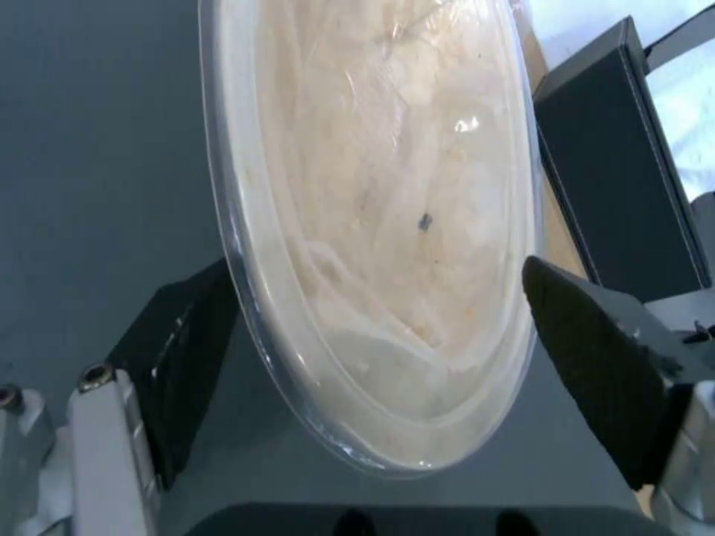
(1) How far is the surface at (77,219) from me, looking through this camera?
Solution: Roughly 0.107 m
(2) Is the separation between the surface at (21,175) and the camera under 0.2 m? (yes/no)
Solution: Yes
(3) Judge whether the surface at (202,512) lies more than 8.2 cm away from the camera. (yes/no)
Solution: Yes
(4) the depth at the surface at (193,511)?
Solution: Roughly 0.113 m
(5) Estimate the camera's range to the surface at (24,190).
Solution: Roughly 0.100 m
